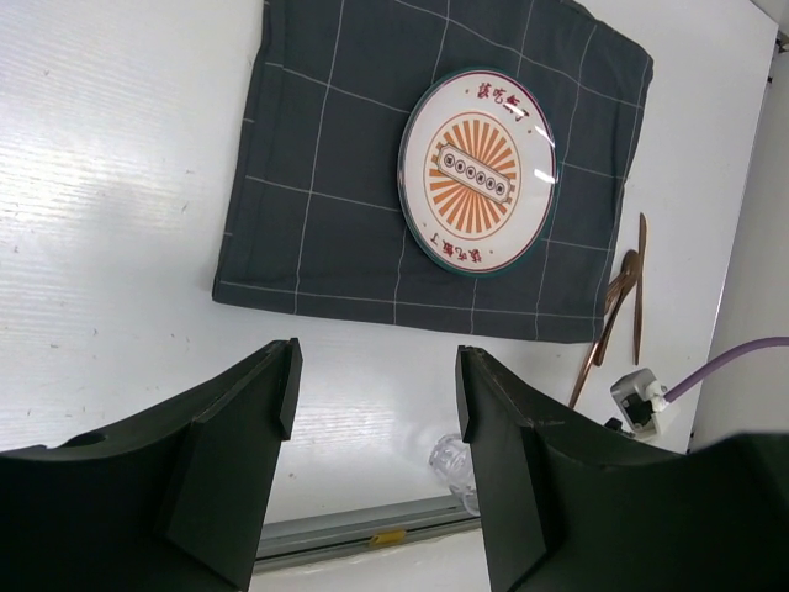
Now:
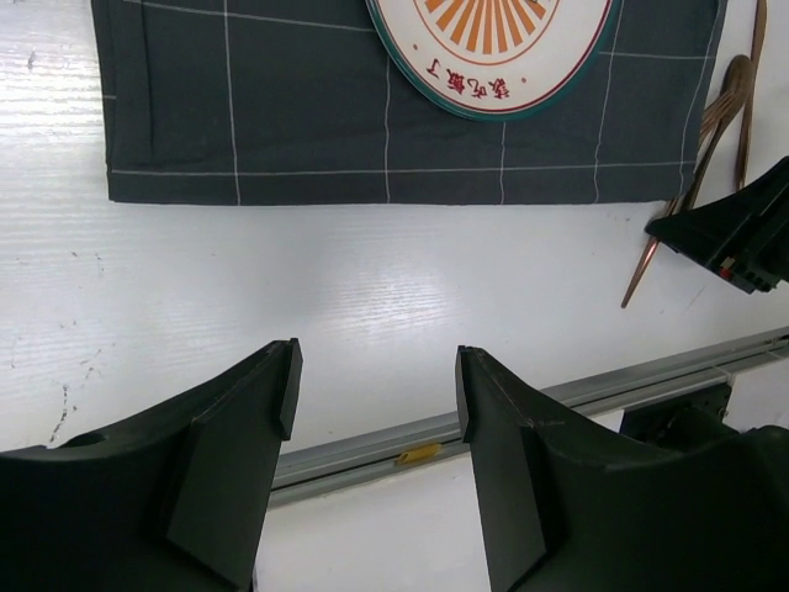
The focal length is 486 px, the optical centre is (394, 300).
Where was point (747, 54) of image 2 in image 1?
[636, 250]
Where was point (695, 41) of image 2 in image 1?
[601, 239]
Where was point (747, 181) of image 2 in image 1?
[642, 337]
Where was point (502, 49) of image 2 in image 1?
[478, 231]
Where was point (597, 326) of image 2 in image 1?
hidden
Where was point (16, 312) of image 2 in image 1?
[120, 374]
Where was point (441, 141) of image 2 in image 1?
[434, 286]
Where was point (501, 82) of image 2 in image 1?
[476, 251]
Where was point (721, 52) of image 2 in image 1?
[618, 247]
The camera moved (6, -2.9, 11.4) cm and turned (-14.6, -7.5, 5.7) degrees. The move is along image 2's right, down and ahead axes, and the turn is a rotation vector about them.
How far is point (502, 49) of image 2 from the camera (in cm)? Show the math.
Match in image 1: (478, 231)
Lens distortion: small
With the camera's turn undone = (478, 231) rotated by (14.6, 7.5, -5.7) degrees = (540, 80)
Parallax in x = 540 - 502 = 38 px
Pixels from centre = 540 - 394 = 146 px
Depth = (focal length * move right - pixels from centre * move ahead) / parallax = (486 * 6 - 146 * 11.4) / 38 = (2916 - 1664.4) / 38 = 1251.6 / 38 = 32.9 cm
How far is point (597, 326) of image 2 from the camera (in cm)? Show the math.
Match in image 1: hidden, so can't triangulate
Depth by eye ~ 48.5 cm
